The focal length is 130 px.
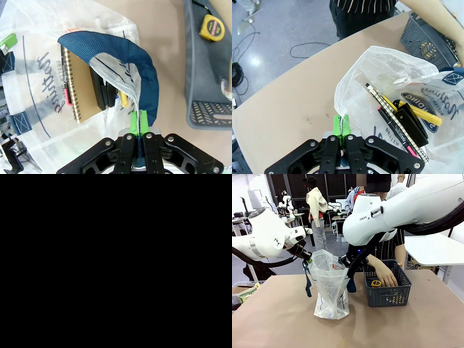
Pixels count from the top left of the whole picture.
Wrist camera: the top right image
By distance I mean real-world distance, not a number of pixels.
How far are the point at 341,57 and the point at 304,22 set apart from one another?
145.2cm

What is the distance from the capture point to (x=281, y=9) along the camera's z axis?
63.01 inches

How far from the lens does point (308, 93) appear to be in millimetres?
383

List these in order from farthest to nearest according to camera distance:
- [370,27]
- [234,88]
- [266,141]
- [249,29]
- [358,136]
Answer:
1. [249,29]
2. [234,88]
3. [370,27]
4. [266,141]
5. [358,136]

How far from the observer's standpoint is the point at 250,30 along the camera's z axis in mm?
1533

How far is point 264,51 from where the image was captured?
1435mm

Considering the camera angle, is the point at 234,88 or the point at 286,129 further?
the point at 234,88

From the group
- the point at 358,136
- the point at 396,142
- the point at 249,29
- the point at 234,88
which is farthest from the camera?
the point at 249,29

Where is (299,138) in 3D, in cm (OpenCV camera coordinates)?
(-14.3, 14.6, 35.2)

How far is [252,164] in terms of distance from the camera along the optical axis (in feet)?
1.062

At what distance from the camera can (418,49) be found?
0.380 m

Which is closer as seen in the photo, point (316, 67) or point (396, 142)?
point (396, 142)

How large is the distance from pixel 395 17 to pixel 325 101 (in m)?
0.418

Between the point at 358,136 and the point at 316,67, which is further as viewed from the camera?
the point at 316,67

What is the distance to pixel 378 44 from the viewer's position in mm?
420

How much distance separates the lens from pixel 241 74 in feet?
4.466

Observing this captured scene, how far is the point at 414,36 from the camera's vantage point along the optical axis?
1.158 ft

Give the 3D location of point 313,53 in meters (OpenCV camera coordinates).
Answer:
(-0.383, -0.393, 1.406)

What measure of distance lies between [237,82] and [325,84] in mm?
1728

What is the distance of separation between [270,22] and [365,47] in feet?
6.125

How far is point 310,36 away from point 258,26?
102.8 cm

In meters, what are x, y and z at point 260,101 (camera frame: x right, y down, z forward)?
(-0.298, 0.042, 0.376)

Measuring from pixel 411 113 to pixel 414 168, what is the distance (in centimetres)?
20.1
